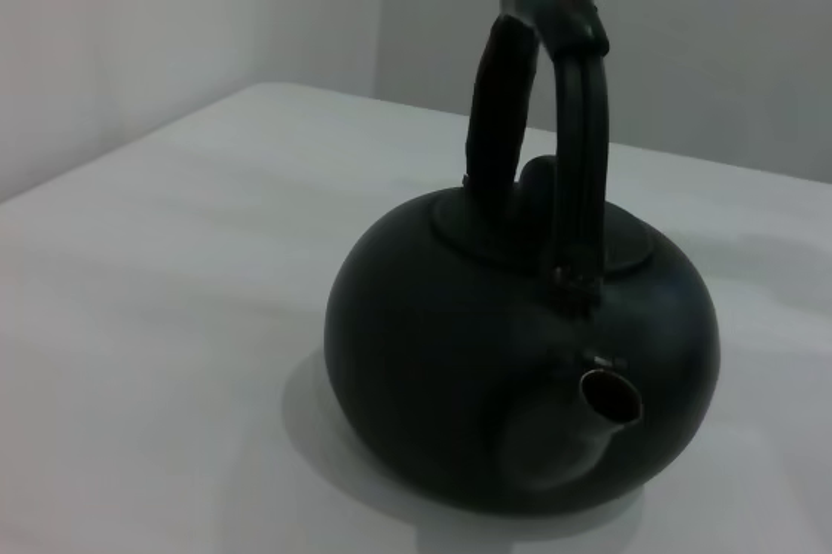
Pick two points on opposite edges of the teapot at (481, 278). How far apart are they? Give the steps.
True size: about 10.9 cm
Edges: (324, 341), (635, 218)
Apparent size = sqrt((635 - 324)^2 + (341 - 218)^2) = 334 px
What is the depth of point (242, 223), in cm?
49.8
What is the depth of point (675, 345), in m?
0.264
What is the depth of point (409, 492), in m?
0.309
